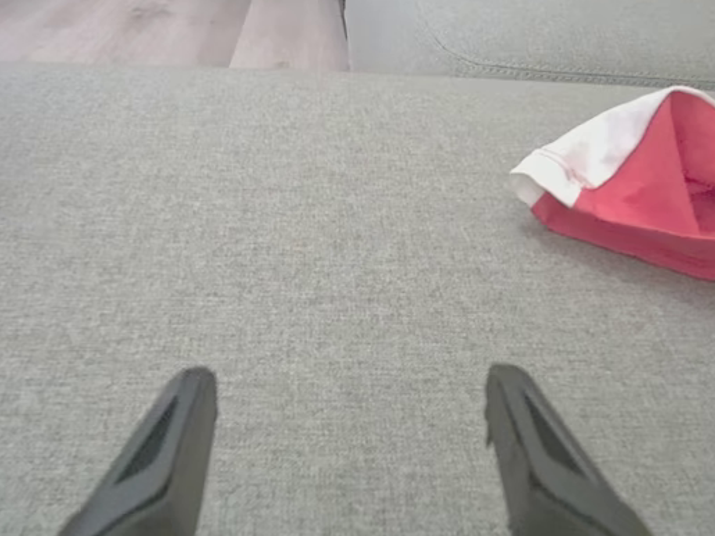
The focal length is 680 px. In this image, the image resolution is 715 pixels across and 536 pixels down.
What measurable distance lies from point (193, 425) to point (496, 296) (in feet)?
0.461

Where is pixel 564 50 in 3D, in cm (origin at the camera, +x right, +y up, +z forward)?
(18.0, 18.9, 61.4)

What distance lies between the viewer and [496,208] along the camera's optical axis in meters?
0.258

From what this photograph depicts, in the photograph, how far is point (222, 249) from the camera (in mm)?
228

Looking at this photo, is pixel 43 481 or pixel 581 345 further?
pixel 581 345

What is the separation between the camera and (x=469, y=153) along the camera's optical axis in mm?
301

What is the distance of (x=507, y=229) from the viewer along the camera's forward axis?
0.246 m

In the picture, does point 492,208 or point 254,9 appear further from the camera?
point 254,9

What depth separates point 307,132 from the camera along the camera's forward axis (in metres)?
0.311

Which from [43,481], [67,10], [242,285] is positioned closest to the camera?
[43,481]

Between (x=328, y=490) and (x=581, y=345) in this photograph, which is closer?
(x=328, y=490)

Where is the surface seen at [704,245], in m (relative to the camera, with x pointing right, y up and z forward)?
(0.109, 0.007, 0.216)

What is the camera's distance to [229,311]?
0.201m

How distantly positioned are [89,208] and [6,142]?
7.6cm

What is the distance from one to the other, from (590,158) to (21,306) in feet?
0.652

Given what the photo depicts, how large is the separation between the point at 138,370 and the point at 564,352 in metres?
0.120

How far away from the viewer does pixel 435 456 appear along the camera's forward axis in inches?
6.46

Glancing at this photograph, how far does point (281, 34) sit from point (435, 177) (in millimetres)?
1650

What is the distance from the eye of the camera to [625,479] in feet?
0.534

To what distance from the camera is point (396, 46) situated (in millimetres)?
784

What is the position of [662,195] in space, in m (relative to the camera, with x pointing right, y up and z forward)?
(0.104, 0.024, 0.235)

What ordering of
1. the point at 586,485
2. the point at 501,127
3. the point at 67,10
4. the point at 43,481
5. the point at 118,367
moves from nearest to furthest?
the point at 586,485, the point at 43,481, the point at 118,367, the point at 501,127, the point at 67,10

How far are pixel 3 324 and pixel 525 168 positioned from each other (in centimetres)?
17.4
